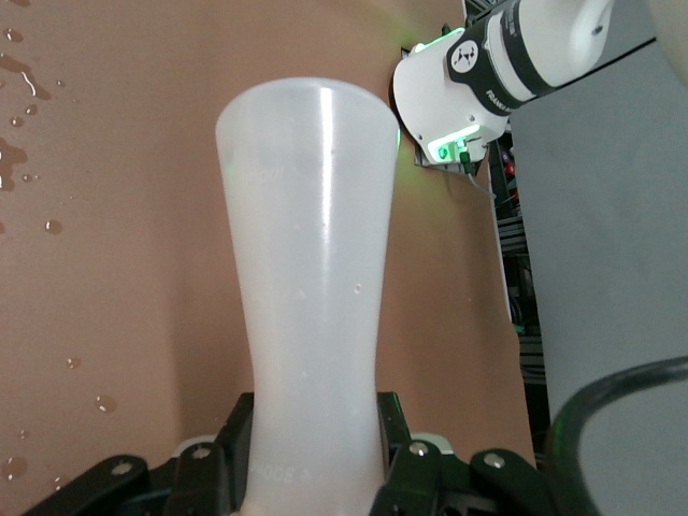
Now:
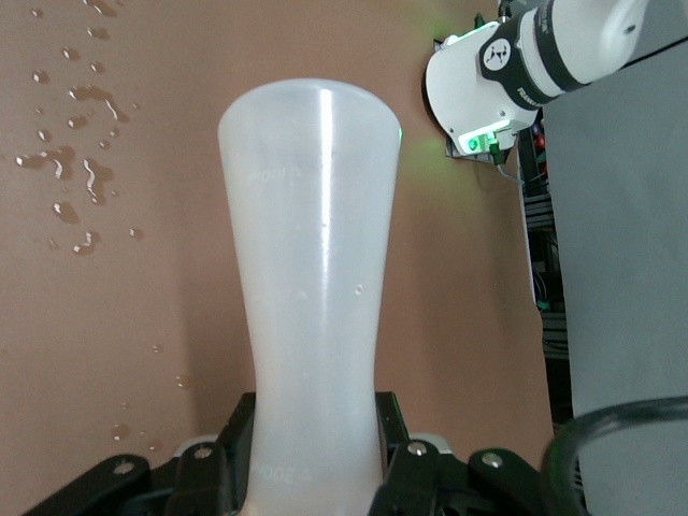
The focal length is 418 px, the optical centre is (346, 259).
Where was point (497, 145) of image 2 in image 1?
[467, 154]
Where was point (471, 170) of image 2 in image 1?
[441, 180]
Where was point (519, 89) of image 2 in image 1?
[488, 92]
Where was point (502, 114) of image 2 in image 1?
[472, 119]
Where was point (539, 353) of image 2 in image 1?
[517, 371]
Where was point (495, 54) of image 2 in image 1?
[462, 56]
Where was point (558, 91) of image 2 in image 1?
[528, 95]
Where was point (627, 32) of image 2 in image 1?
[594, 34]
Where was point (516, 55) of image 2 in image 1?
[484, 56]
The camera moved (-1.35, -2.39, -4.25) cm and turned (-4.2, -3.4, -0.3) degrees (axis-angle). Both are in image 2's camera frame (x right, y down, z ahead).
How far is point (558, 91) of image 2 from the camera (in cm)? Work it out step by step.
Match in image 1: (528, 95)
Lens distortion: small
With the camera's turn undone = (528, 95) rotated by (4.2, 3.4, 0.3) degrees = (566, 54)
Disparity in y = 54 - 91 = -37 px
Pixels from centre = 54 - 259 = -205 px
Depth = (focal length · move down - pixels from centre · move ahead) / disparity = (418 · (-2.39) - (-205) · (-4.25)) / (-37) = (-999.02 - 871.25) / (-37) = -1870.27 / (-37) = 50.5 cm
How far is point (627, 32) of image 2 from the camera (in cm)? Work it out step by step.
Match in image 1: (594, 34)
Lens distortion: small
With the camera's turn undone = (594, 34) rotated by (4.2, 3.4, 0.3) degrees = (643, -16)
Disparity in y = -16 - 32 = -48 px
Pixels from centre = -16 - 259 = -275 px
Depth = (focal length · move down - pixels from centre · move ahead) / disparity = (418 · (-2.39) - (-275) · (-4.25)) / (-48) = (-999.02 - 1168.75) / (-48) = -2167.77 / (-48) = 45.2 cm
